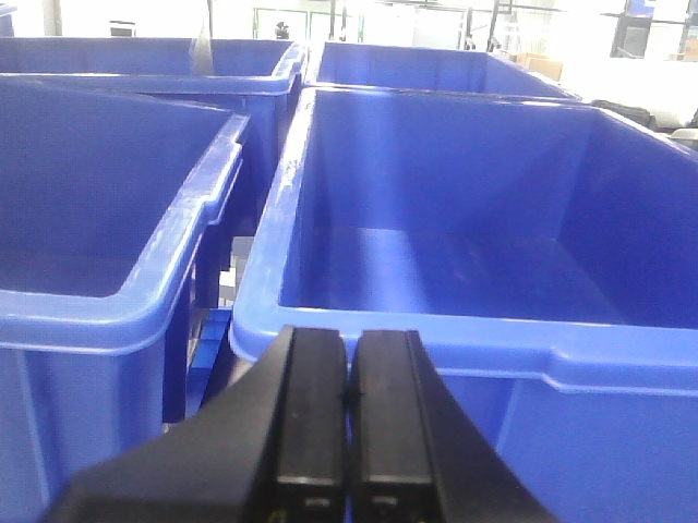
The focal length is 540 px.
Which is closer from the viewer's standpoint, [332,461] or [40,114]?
[332,461]

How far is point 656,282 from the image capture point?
48.4 cm

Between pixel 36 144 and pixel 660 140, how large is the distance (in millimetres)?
583

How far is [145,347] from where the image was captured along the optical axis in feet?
0.68

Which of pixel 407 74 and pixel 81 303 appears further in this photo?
pixel 407 74

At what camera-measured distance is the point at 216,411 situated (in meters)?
0.08

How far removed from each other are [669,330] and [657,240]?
318mm

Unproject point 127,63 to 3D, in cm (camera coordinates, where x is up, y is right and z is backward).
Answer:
(27.1, -32.6, -83.8)

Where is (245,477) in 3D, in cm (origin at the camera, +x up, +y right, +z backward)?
(-2.8, -1.1, -6.3)

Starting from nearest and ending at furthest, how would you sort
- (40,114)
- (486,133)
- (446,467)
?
(446,467), (40,114), (486,133)

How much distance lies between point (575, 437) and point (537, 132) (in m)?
0.48

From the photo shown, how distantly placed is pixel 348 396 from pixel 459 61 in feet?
3.13

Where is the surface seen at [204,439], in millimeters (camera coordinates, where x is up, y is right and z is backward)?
(-27, -18, -73)

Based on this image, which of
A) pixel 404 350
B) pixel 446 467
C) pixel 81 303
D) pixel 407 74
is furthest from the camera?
pixel 407 74

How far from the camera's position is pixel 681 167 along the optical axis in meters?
0.46

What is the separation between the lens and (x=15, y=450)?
8.99 inches

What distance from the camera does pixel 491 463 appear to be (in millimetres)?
75

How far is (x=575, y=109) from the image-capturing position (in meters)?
0.63

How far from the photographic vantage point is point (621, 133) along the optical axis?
56.4 cm

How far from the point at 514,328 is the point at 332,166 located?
468 mm

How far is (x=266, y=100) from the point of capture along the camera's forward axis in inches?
20.54

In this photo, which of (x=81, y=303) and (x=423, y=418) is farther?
(x=81, y=303)

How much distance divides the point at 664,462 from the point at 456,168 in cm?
45.6
